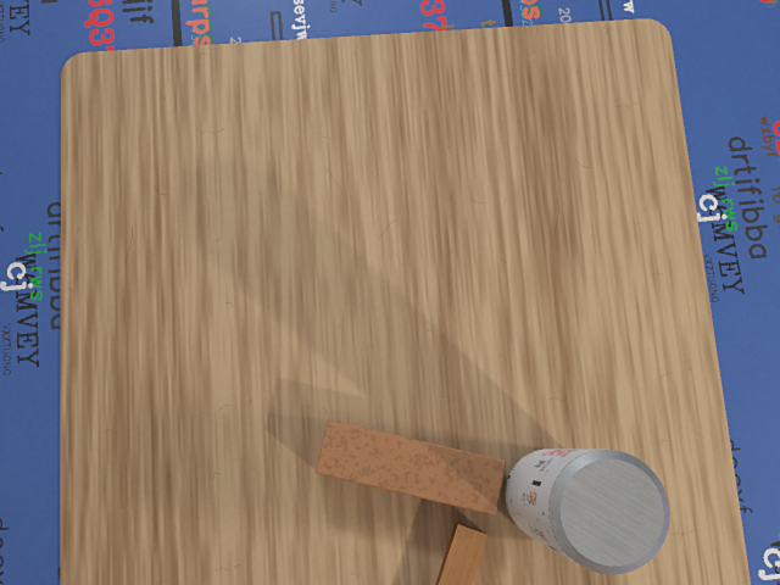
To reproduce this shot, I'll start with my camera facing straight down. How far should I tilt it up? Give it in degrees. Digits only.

11

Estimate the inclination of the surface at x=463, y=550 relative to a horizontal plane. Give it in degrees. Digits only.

0

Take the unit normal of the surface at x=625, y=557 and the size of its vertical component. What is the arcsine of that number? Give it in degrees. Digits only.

88

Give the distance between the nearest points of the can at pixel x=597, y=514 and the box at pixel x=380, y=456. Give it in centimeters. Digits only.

0.5

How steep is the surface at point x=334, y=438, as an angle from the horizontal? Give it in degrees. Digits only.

0

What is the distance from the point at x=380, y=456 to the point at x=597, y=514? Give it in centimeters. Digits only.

14.7

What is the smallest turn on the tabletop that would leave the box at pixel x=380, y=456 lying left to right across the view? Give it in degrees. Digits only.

13

